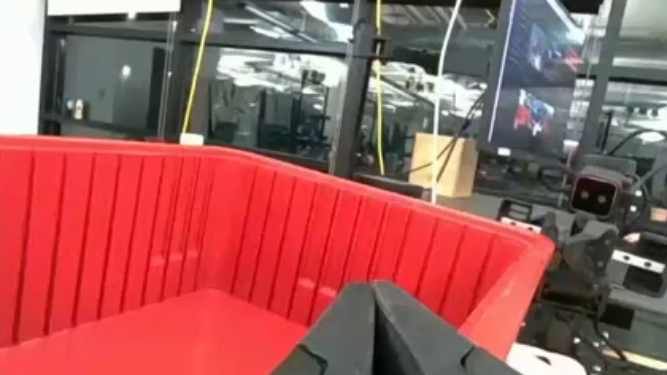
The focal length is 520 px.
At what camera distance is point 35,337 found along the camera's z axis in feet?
1.617

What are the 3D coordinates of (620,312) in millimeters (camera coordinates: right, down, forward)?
(495, 216, 884)

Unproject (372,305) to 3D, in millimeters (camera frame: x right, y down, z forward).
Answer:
(7, 21, 91)

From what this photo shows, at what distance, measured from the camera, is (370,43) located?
132.0 cm

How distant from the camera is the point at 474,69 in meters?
3.213

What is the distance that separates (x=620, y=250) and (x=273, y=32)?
11.636 ft

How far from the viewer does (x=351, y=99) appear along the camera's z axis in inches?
54.56

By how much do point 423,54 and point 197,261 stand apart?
2.959 feet

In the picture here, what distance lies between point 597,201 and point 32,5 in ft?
15.911

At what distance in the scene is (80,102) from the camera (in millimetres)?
4312

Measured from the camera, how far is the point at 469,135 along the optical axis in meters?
1.382

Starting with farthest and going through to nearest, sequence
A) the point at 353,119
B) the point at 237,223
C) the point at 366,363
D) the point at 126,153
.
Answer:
1. the point at 353,119
2. the point at 237,223
3. the point at 126,153
4. the point at 366,363

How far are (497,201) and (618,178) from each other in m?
0.931

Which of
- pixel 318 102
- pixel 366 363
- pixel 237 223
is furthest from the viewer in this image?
pixel 318 102

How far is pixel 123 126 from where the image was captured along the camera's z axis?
4149 millimetres

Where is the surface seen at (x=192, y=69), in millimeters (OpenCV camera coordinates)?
(-1069, -892, 3930)

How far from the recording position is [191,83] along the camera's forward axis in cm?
394.0

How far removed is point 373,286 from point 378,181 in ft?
4.153

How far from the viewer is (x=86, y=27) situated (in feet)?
13.931

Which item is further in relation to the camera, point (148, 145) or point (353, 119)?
point (353, 119)

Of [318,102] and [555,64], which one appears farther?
[318,102]

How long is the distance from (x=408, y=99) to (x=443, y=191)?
80.61 inches

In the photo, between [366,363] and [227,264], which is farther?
[227,264]
